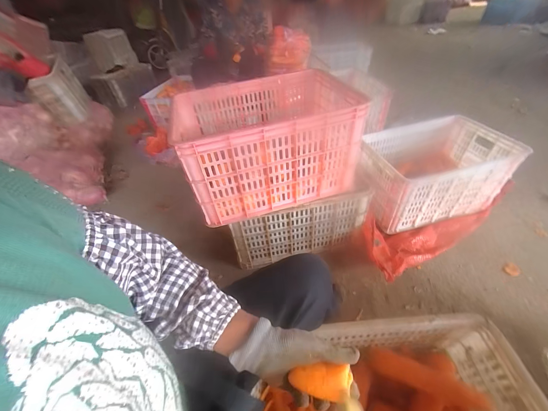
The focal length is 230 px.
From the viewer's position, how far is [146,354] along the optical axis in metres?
0.23

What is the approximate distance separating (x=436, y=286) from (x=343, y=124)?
0.63 m

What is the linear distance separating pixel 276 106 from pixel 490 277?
920mm

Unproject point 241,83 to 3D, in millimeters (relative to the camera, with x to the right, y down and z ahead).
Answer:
(-101, -382, 737)

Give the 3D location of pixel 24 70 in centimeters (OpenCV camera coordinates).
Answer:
(-120.1, -65.2, 113.3)

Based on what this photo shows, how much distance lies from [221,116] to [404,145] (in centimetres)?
79.6

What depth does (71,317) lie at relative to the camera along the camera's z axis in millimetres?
171

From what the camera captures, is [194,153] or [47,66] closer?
[194,153]

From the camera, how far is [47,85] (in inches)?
45.98

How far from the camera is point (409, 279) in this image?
2.602ft

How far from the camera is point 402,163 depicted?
1120mm

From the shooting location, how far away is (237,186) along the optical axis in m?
0.61

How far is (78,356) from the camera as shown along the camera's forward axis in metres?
0.17

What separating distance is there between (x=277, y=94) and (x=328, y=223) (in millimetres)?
469

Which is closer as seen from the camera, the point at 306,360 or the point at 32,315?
the point at 32,315

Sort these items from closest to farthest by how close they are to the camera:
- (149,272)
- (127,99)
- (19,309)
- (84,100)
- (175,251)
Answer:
(19,309)
(149,272)
(175,251)
(84,100)
(127,99)

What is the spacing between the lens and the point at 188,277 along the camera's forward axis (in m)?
0.32

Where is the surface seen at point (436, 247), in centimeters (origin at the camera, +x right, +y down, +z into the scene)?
(58.5, 15.3, 84.8)

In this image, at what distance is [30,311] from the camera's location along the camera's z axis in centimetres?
15.1

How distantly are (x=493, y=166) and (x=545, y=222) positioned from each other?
356mm

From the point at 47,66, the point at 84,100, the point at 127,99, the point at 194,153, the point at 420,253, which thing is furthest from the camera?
the point at 127,99

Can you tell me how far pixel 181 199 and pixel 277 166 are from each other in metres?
1.12
